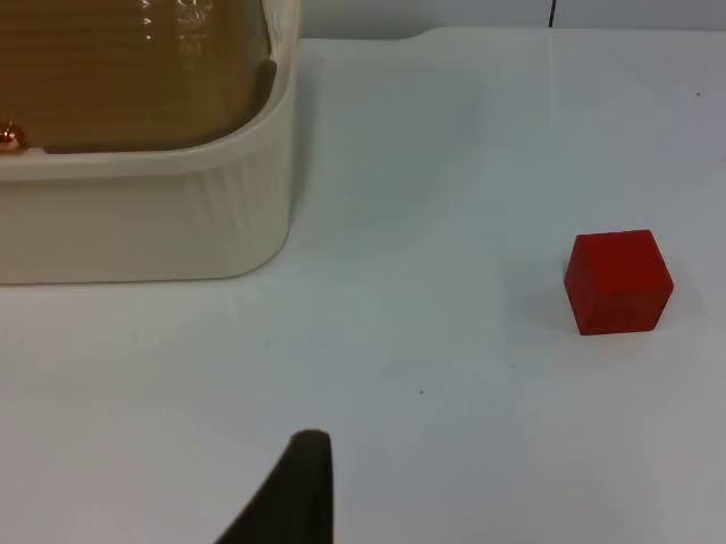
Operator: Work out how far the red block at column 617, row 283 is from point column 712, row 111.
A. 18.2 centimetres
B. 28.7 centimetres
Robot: B. 28.7 centimetres
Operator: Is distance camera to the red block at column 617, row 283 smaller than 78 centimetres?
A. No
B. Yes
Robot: B. Yes
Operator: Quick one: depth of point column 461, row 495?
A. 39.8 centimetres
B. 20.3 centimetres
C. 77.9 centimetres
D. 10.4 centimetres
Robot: A. 39.8 centimetres
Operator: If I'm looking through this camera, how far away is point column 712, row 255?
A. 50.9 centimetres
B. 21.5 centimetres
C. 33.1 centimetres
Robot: A. 50.9 centimetres
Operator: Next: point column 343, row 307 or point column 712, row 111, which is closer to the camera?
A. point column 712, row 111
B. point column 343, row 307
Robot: B. point column 343, row 307
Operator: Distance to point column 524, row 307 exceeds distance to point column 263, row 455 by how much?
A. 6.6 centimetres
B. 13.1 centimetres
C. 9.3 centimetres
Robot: A. 6.6 centimetres
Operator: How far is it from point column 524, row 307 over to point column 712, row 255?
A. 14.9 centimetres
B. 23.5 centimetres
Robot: A. 14.9 centimetres
